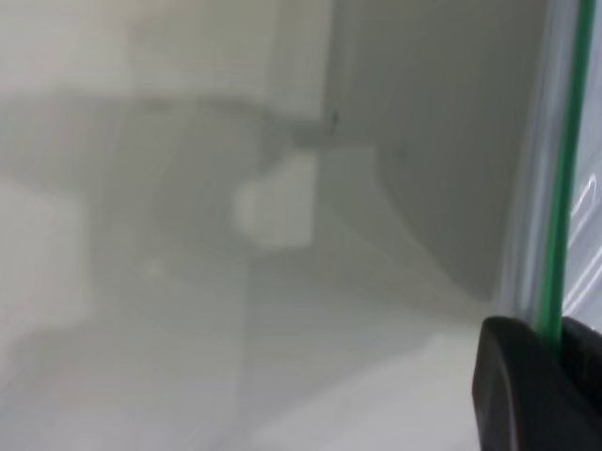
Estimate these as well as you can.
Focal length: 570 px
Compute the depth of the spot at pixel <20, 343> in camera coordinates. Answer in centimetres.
Looks like 19.3 cm.
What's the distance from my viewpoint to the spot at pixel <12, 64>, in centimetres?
I'd estimate 18.1 cm.
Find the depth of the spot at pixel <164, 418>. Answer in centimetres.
20.8 cm, roughly.
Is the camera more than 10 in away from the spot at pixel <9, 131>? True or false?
False.
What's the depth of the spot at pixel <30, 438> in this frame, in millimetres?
The depth is 199 mm.
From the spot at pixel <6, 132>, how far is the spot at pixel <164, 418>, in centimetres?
Estimated: 11.1 cm.
